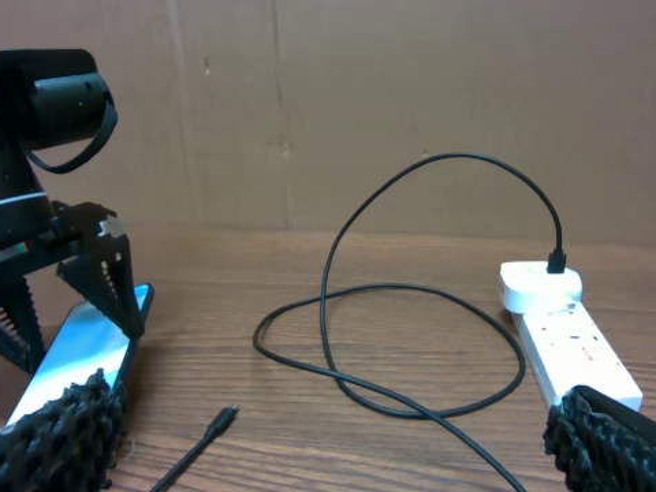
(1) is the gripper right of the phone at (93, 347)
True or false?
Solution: true
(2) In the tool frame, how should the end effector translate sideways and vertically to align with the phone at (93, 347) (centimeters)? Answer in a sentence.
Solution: The sideways and vertical offset from the gripper's axis to the phone at (93, 347) is 18 centimeters to the left and 13 centimeters down.
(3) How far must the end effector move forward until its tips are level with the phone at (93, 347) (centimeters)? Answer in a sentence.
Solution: The forward distance from the fingertips along the gripper's axis to the phone at (93, 347) is 18 centimeters.
